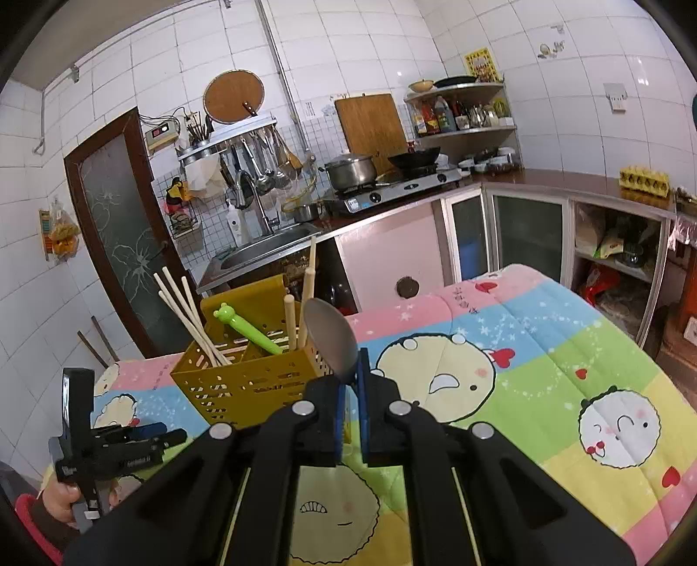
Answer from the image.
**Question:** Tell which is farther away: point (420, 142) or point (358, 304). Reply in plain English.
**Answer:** Point (420, 142), by depth.

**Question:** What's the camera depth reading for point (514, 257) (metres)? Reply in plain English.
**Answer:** The depth is 1.33 m.

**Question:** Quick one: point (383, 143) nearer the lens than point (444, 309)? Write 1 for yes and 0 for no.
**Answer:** 0

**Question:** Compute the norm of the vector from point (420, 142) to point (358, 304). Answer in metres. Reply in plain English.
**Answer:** Roughly 1.26 m in a straight line.

